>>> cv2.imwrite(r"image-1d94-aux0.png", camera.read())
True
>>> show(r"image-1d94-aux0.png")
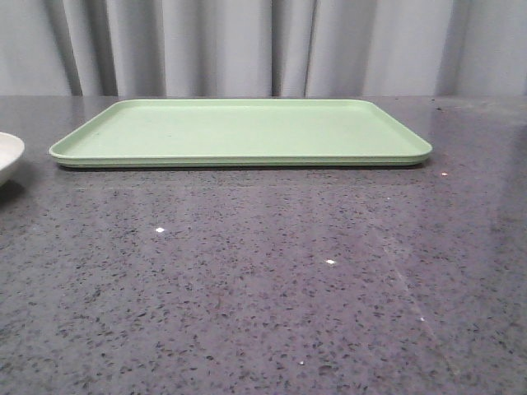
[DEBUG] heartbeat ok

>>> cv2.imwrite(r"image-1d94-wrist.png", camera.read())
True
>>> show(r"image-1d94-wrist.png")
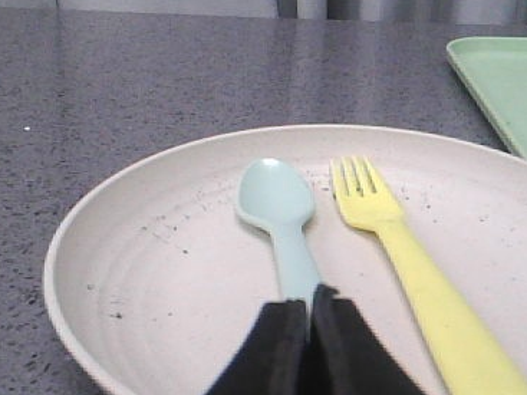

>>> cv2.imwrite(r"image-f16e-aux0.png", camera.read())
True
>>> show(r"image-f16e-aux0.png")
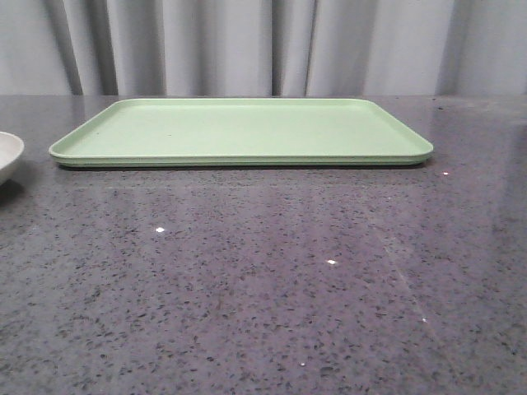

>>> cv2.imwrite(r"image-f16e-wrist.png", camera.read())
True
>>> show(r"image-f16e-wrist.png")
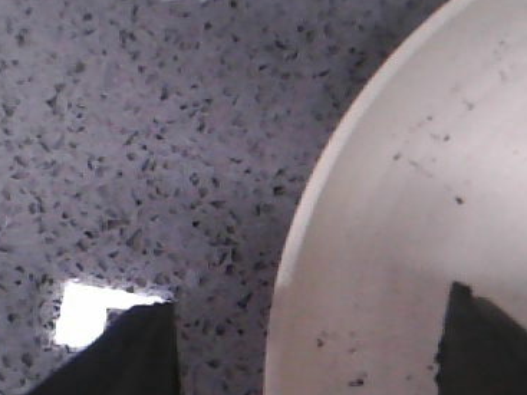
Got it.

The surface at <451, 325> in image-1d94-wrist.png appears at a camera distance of 22.3 centimetres.
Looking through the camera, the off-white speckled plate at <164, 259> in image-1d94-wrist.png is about 26.8 centimetres away.
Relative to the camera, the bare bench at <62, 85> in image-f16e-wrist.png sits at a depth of 17.0 centimetres.
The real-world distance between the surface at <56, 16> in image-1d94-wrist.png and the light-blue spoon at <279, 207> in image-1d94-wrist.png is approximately 40.8 centimetres.
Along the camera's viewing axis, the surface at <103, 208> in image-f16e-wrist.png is 16.8 centimetres out.
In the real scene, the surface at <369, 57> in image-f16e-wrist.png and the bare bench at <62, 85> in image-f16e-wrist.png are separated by 7.3 centimetres, point to point.
